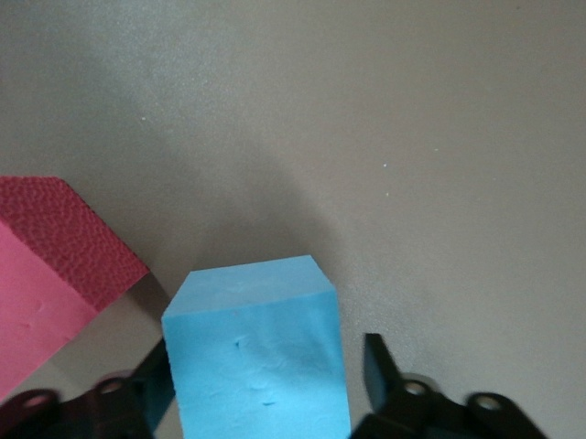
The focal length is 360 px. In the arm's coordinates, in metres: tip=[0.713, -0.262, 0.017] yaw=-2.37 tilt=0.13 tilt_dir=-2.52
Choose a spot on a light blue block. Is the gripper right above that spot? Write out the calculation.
Light blue block: at (251, 329)
Going straight down, the gripper lands at: (273, 357)
Error right in the picture ≈ -0.008 m
Error up in the picture ≈ 0.030 m
Picture right, in the arm's axes = (cos(yaw), sin(yaw)) = (cos(-2.37), sin(-2.37)) = (-0.717, -0.697)
Picture up, in the arm's axes = (-sin(yaw), cos(yaw)) = (0.697, -0.717)
Move = error right × picture right + error up × picture up = -0.008 × (-0.717, -0.697) + 0.030 × (0.697, -0.717) = (0.027, -0.016) m
New position = tip + move = (0.713, -0.262) + (0.027, -0.016) = (0.740, -0.278) m
Length of the move = √(0.027² + (-0.016)²) = 0.031 m
Lined up (within 0.02 m)? 0.031 ≥ 0.02, so no
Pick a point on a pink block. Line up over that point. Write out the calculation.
Pink block: at (66, 265)
Going straight down, the gripper lands at: (273, 357)
Error right in the picture ≈ -0.071 m
Error up in the picture ≈ 0.054 m
Picture right, in the arm's axes = (cos(yaw), sin(yaw)) = (cos(-2.37), sin(-2.37)) = (-0.717, -0.697)
Picture up, in the arm's axes = (-sin(yaw), cos(yaw)) = (0.697, -0.717)
Move = error right × picture right + error up × picture up = -0.071 × (-0.717, -0.697) + 0.054 × (0.697, -0.717) = (0.089, 0.011) m
New position = tip + move = (0.713, -0.262) + (0.089, 0.011) = (0.802, -0.251) m
Length of the move = √(0.089² + 0.011²) = 0.090 m
Lined up before moving (within 0.02 m)? 0.090 ≥ 0.02, so no
